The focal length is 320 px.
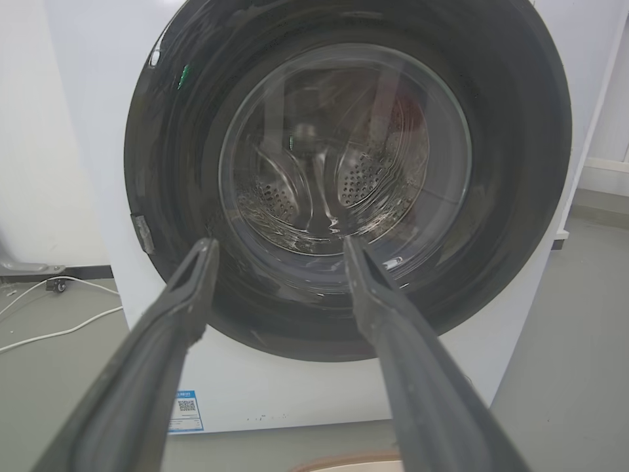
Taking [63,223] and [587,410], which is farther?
[63,223]

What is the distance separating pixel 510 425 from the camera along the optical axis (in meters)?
0.614

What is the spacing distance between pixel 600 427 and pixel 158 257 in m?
0.845

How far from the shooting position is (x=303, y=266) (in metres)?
0.471

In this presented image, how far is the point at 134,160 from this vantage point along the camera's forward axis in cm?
31.5

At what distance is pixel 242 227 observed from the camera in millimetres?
418

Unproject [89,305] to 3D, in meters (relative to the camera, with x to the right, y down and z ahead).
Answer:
(-0.685, 0.212, 0.924)

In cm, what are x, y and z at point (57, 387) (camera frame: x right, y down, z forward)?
(-57.8, 34.5, 67.2)

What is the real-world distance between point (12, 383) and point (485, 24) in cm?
108.2

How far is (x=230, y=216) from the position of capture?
40.2cm

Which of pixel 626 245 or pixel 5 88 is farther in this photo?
pixel 626 245

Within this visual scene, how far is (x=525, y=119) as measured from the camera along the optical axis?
351 mm

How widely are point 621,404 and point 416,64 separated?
808 millimetres

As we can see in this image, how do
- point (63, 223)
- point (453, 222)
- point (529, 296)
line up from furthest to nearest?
point (63, 223) > point (529, 296) > point (453, 222)

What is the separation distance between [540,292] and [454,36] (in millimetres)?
949

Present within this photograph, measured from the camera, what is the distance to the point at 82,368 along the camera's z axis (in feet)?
2.376

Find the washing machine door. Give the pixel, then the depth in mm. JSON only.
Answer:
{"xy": [171, 164], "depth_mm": 330}

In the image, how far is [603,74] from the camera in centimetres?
37.4
